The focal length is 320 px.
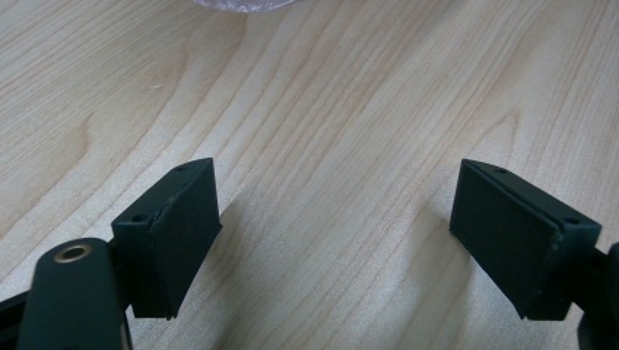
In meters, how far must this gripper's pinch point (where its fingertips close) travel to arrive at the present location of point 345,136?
0.02

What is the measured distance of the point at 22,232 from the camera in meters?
0.10

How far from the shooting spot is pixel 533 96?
0.416 ft

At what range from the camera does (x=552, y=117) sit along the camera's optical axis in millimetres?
122

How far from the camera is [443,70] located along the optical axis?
133 millimetres

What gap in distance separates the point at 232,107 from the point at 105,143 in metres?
0.05

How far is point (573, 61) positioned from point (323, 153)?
0.385 ft

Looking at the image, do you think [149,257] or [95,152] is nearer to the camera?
[149,257]

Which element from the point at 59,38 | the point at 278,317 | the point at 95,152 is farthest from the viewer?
the point at 59,38

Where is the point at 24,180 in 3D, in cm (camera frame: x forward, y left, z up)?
(11.1, 10.1, -0.2)

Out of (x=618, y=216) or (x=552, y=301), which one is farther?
(x=618, y=216)

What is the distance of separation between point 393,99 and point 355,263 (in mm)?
67

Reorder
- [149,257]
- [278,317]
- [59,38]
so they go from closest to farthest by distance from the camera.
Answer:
[149,257], [278,317], [59,38]

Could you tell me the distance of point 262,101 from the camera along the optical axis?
0.13m

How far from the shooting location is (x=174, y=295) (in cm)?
6.8

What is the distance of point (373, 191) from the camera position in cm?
10.9

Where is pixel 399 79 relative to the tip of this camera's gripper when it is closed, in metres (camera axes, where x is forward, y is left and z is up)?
(0.017, -0.028, 0.047)

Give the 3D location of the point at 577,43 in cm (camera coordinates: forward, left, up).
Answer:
(14.0, -11.9, 5.9)

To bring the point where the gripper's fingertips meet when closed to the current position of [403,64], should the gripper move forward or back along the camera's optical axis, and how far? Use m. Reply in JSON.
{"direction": "forward", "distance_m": 0.021}

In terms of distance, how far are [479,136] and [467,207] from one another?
47 millimetres

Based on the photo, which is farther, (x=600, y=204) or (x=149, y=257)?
(x=600, y=204)

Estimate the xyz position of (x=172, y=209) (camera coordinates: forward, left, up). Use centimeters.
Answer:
(6.7, 2.9, -0.7)

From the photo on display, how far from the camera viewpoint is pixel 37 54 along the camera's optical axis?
0.14 meters

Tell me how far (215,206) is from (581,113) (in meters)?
0.14

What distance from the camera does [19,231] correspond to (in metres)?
0.10

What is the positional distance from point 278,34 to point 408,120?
7.0 cm

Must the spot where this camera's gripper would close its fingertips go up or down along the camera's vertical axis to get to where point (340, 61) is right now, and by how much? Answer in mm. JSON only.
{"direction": "up", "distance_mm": 56}
